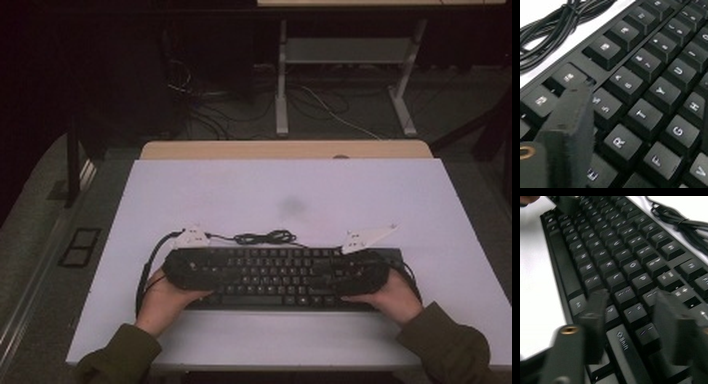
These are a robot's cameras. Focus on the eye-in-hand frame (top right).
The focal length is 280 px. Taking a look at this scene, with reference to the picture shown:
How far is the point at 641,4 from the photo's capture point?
0.185 meters

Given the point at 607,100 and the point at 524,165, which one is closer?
the point at 524,165

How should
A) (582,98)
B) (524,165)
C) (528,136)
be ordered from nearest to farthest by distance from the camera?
1. (524,165)
2. (582,98)
3. (528,136)

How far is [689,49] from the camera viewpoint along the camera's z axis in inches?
6.63

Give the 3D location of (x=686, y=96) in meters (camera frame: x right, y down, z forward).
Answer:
(0.040, 0.001, 0.154)

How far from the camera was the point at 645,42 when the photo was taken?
0.170 metres

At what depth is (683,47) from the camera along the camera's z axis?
177 mm

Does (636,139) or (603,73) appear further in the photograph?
(603,73)

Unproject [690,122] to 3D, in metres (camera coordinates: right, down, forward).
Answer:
(0.039, 0.014, 0.142)

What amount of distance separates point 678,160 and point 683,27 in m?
0.089

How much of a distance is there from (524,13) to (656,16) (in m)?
0.090

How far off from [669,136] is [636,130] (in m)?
0.016

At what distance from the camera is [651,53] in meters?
0.165

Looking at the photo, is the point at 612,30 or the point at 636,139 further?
the point at 612,30

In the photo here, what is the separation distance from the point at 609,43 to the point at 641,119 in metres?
0.049

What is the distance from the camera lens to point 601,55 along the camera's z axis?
0.505 ft

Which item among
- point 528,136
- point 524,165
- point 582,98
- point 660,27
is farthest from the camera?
point 660,27

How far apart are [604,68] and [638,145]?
0.159ft

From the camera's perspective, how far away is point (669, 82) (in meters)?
0.156

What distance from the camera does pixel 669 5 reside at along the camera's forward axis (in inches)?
7.42

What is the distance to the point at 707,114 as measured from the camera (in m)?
0.096

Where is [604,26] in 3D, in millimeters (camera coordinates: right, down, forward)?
(-5, -42, 173)

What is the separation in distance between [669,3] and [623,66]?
0.242ft
